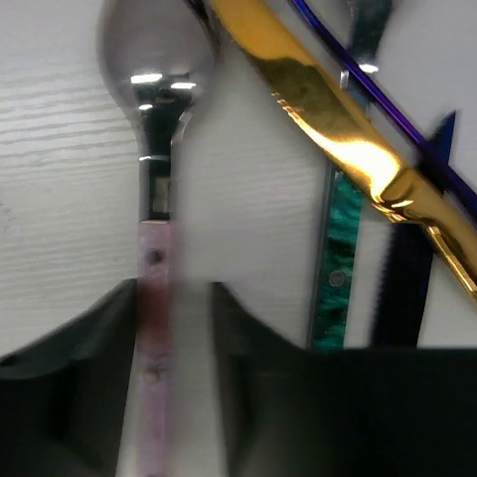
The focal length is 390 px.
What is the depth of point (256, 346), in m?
0.08
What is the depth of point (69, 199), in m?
0.14
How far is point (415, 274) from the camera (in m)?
0.15
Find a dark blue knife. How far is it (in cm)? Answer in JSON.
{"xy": [399, 308], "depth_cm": 14.9}
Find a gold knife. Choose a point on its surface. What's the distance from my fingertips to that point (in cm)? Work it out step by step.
Where the fingertips would meet: at (175, 288), depth ≈ 14.9 cm
Gold knife: at (311, 98), depth ≈ 12.7 cm
Ahead = object depth − fingertip depth = 12.7 − 14.9 = -2.2 cm
Right of the fingertips ≈ 4.5 cm
Down from the fingertips ≈ -6.5 cm
Straight-line distance = √(ahead² + right² + down²) = √((-2.2)² + 4.5² + (-6.5)²) = 8.2 cm
